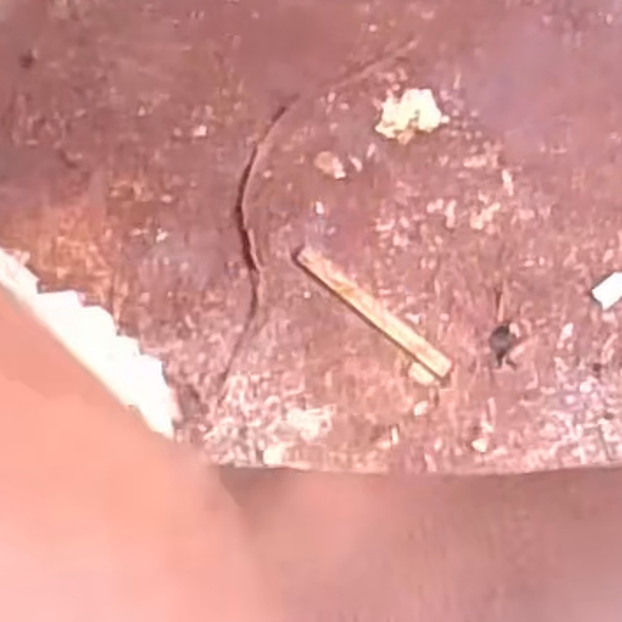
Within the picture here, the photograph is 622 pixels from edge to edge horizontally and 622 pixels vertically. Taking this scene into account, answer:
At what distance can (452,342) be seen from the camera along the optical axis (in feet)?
4.311

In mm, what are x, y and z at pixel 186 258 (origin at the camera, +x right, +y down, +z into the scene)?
(-160, -68, 1358)

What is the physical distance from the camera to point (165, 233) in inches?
53.67

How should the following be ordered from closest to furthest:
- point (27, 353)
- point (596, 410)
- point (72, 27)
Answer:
point (27, 353) → point (596, 410) → point (72, 27)

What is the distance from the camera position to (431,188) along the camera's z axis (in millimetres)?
1351

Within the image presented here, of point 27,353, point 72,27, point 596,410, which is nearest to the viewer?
point 27,353

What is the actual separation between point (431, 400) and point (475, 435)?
69 mm

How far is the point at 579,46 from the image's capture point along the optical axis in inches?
54.36

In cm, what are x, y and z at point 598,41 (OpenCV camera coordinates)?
(38.6, -36.3, 138.3)

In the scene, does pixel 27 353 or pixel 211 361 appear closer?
pixel 27 353

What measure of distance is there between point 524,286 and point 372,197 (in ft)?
0.750

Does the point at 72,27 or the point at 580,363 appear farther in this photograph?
the point at 72,27

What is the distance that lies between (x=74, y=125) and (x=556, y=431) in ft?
2.430

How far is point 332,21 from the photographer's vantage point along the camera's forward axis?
1.434 meters

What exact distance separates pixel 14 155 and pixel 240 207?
30.7 cm

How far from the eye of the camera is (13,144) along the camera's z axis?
4.575 ft

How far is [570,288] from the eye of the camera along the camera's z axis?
131.1 centimetres

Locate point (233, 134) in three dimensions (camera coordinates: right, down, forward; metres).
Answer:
(-0.101, -0.232, 1.378)

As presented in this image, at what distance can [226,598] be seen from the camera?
145mm

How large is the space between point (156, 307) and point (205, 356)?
92 millimetres

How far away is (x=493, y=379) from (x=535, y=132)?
33.0 cm

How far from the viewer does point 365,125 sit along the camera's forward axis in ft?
4.507
